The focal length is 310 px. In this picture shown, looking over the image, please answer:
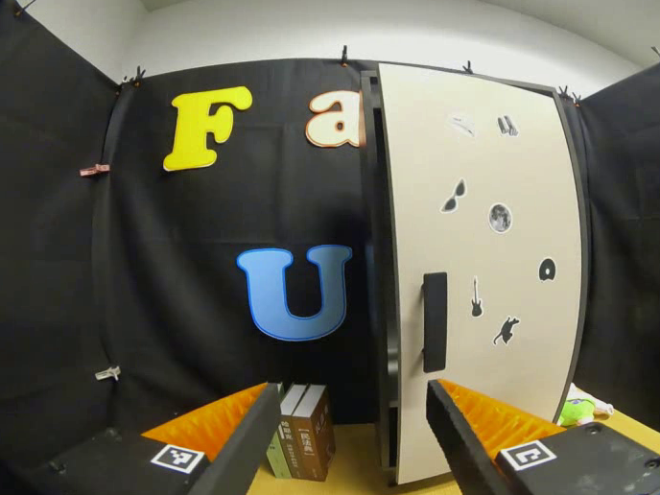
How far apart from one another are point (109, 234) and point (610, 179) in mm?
1757

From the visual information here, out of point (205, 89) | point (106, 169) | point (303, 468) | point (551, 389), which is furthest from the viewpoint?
point (205, 89)

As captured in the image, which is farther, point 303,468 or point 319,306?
point 319,306

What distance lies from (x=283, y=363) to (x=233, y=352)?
0.15m

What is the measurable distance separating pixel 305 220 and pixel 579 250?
69.9 centimetres

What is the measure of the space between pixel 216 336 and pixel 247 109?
79.4 centimetres

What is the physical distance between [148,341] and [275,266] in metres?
0.49

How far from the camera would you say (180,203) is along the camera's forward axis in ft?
2.72

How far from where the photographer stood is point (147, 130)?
2.640ft

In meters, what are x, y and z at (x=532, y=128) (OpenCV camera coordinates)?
(0.343, -0.232, 0.402)

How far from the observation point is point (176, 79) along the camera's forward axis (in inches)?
32.88

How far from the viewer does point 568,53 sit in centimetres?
91.0

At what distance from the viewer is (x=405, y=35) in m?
0.91

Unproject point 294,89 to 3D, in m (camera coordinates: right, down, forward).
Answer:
(-0.128, -0.590, 0.888)

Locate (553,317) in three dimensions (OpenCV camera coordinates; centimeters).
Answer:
(36.8, 13.5, 40.1)

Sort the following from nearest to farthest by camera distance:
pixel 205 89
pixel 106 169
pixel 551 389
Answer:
pixel 551 389 → pixel 106 169 → pixel 205 89

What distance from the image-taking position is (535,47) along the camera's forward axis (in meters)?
0.92

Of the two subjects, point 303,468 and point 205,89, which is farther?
point 205,89

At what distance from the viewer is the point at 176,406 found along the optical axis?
30.65 inches

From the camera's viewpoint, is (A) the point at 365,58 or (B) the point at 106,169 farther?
(A) the point at 365,58

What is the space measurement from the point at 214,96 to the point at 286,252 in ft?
2.09

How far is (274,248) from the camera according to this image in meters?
0.86

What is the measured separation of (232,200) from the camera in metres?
0.85
